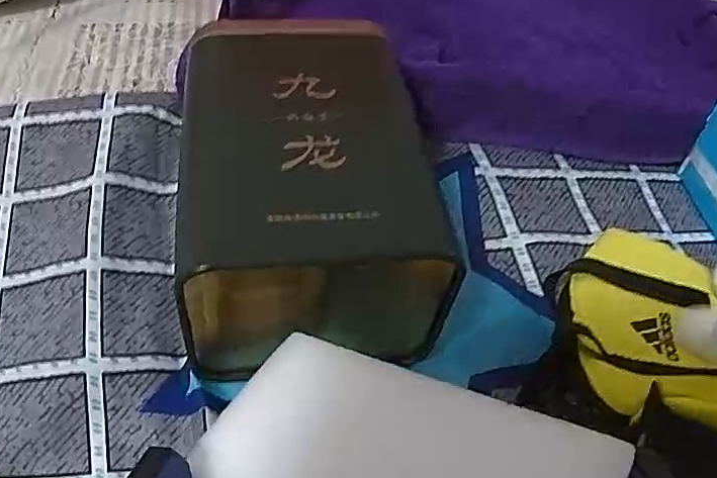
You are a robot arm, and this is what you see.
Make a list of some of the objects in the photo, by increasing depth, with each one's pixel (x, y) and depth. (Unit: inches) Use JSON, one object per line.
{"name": "dark green tin box", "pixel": [309, 201], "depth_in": 6.7}
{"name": "blue star", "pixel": [495, 328], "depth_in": 9.0}

